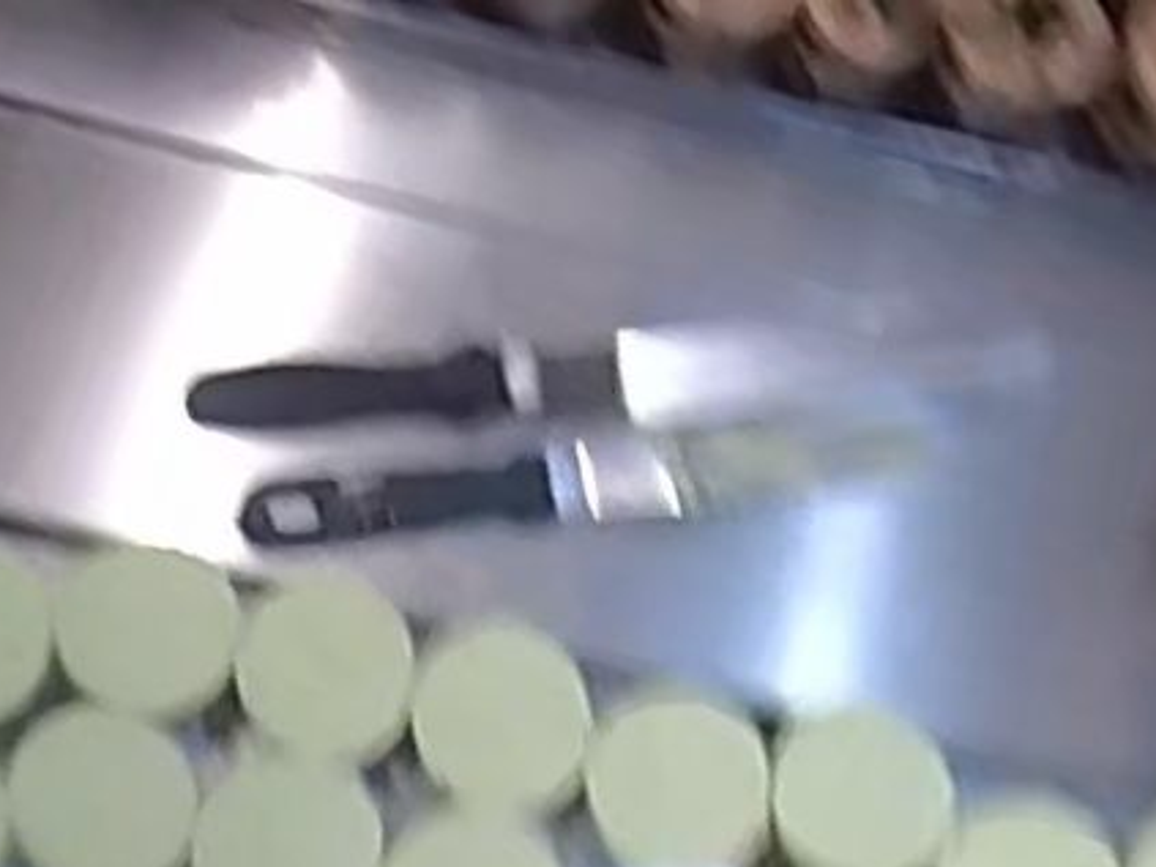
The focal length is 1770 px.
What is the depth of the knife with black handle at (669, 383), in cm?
66.1
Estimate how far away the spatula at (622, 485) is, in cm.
65.4
